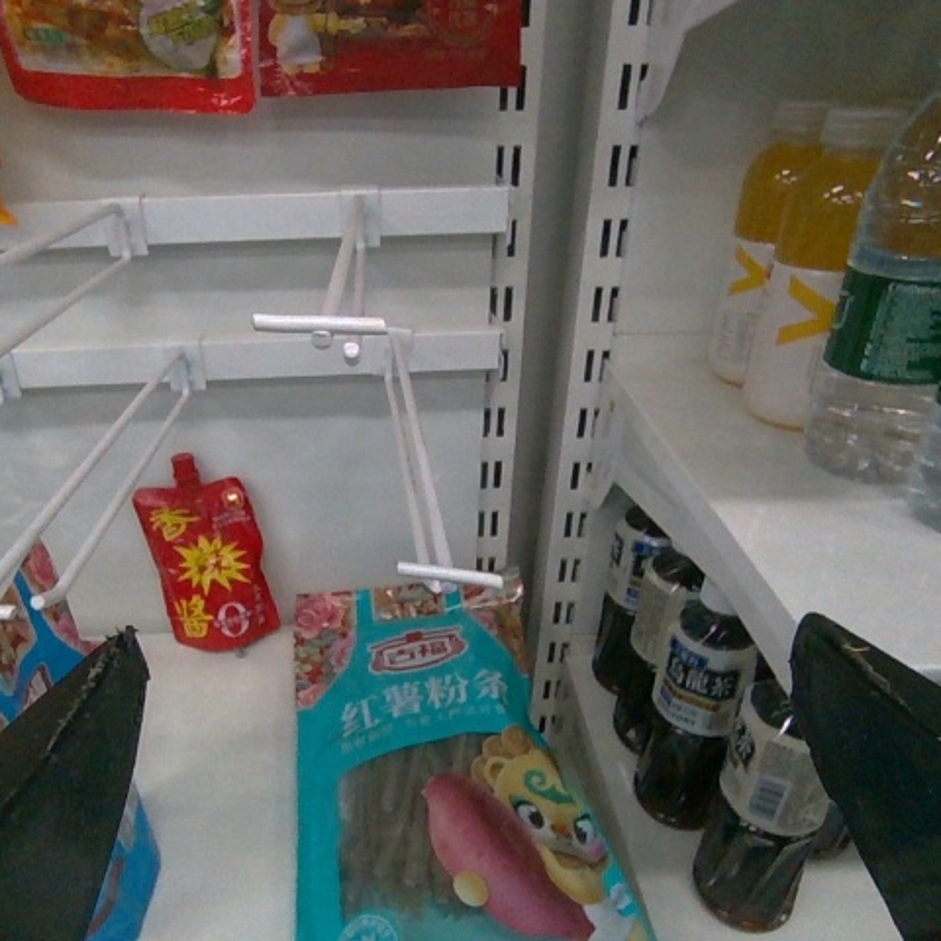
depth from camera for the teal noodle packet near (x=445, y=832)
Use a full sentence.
The depth of the teal noodle packet near (x=445, y=832) is 18.3 inches.
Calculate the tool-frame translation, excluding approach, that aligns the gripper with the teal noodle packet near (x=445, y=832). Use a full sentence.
To center the teal noodle packet near (x=445, y=832) on the tool axis, the gripper moves 1.0 inches to the right and 13.4 inches down.
